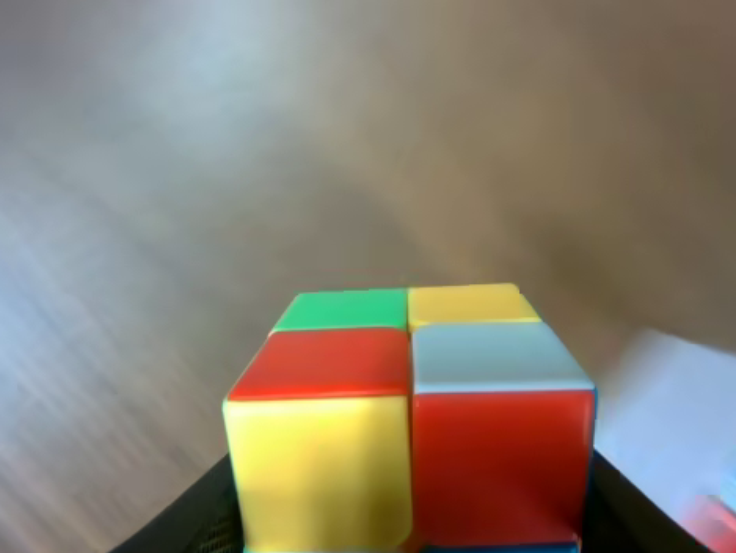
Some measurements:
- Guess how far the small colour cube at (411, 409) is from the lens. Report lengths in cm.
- The depth is 7.0 centimeters.
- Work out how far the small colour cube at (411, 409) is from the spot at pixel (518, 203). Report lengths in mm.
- About 199 millimeters, straight-line.
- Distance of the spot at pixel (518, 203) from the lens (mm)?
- I'd say 248 millimeters.
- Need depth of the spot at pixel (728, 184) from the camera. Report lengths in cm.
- The camera is 25.4 centimeters from the spot at pixel (728, 184).
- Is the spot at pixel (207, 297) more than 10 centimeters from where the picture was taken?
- Yes.
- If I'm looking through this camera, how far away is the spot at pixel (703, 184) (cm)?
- It's roughly 25.3 centimeters from the lens.
